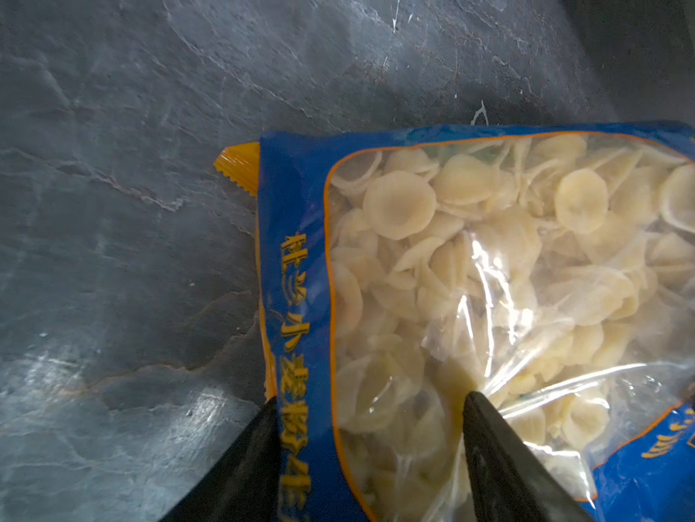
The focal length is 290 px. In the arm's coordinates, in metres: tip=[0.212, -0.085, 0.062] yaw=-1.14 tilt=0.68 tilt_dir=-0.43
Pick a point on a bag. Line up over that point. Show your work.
Bag: pixel (555, 269)
Going straight down, the gripper lands at: (374, 416)
Error right in the picture ≈ 0.046 m
Error up in the picture ≈ 0.045 m
Picture right, in the arm's axes = (cos(yaw), sin(yaw)) = (cos(-1.14), sin(-1.14)) = (0.418, -0.909)
Picture up, in the arm's axes = (-sin(yaw), cos(yaw)) = (0.909, 0.418)
Move = error right × picture right + error up × picture up = 0.046 × (0.418, -0.909) + 0.045 × (0.909, 0.418) = (0.060, -0.023) m
Target = tip + move = (0.212, -0.085) + (0.060, -0.023) = (0.272, -0.108) m
Distance to move = √(0.060² + (-0.023)²) = 0.064 m
Already lined up (within 0.02 m)? 0.064 ≥ 0.02, so no
